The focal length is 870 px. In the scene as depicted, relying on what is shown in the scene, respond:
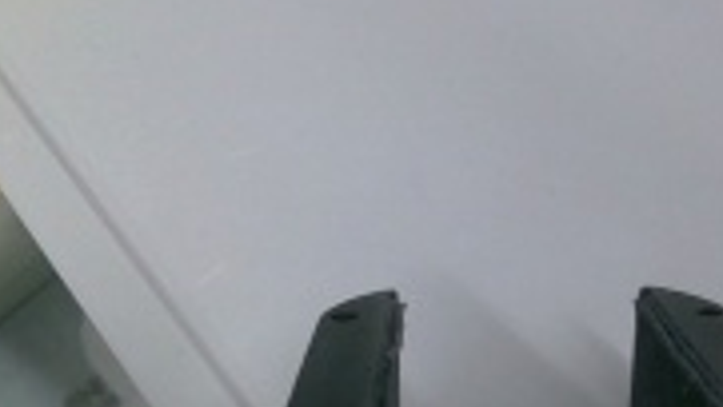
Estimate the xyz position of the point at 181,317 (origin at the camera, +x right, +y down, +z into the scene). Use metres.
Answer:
(-0.026, 0.017, 0.127)

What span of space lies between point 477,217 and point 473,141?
0.53 inches

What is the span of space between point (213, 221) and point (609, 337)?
0.061 meters

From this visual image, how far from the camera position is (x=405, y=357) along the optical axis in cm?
11.6

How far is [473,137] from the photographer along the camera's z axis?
0.139 meters

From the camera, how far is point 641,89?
0.462 ft

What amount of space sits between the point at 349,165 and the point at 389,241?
1.5cm

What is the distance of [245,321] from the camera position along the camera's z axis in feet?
0.411

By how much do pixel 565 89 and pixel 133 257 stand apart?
0.072 meters

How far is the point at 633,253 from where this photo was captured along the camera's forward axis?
128 mm

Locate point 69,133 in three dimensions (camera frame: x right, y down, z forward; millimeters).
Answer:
(-46, -11, 144)

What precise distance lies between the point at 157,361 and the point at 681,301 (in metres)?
0.071

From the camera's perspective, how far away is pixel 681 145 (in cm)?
13.6

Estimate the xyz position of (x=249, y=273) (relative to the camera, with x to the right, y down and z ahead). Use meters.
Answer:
(-0.016, 0.011, 0.129)

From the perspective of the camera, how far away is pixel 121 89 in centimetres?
14.8

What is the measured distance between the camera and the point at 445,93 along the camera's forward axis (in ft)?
0.470

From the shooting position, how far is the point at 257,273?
0.425 ft

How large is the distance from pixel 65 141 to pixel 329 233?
0.045 metres
